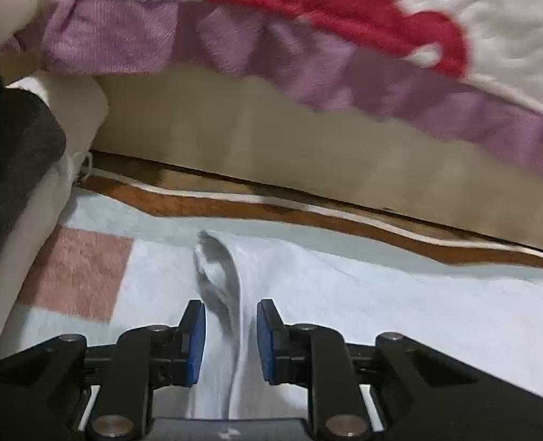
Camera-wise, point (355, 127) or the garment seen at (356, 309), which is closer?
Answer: the garment seen at (356, 309)
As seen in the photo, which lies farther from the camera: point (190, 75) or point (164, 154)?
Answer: point (164, 154)
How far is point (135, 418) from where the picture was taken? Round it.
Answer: roughly 6 centimetres
